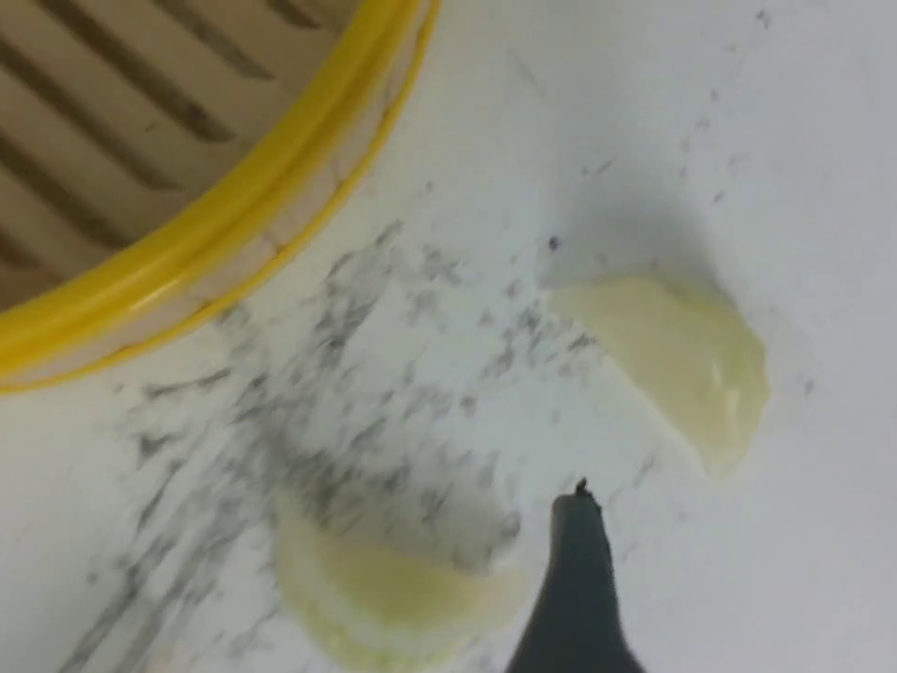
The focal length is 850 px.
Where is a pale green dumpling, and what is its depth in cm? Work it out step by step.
Location: (678, 339)
Edge pixels: (616, 279), (756, 428)
Span in the image = sqrt((756 - 616)**2 + (428 - 279)**2) = 204 px
Real span ~ 5.1 cm
Depth = focal length * real span / span in the image = 850 * 5.1 / 204 = 21.2 cm
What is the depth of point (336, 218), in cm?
20.2
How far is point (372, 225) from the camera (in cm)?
20.2
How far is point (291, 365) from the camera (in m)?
0.198
